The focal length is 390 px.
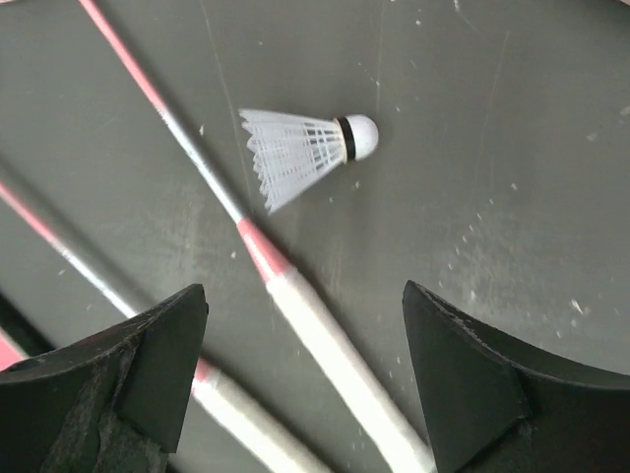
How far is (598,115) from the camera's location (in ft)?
0.74

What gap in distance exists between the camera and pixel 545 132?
23.2 cm

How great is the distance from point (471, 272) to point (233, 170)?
17.3 cm

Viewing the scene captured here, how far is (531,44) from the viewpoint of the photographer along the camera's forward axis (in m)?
0.23

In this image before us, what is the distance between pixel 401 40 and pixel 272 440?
0.913 ft

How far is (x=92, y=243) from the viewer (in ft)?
0.95

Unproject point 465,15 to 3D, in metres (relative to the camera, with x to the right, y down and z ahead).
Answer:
(0.091, -0.136, 0.231)

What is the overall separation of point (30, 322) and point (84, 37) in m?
0.22

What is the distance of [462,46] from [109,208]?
26.5cm

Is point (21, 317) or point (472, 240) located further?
point (21, 317)

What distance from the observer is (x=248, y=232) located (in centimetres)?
25.4

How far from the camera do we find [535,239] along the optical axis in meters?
0.24

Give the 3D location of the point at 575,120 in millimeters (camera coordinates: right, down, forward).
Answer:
(156, -71, 229)

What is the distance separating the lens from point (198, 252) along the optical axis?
0.28 metres

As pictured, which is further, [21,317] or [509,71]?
[21,317]

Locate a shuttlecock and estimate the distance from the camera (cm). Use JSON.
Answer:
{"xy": [305, 153], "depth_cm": 22.5}

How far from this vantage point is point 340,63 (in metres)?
0.25

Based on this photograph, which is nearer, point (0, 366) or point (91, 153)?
point (91, 153)
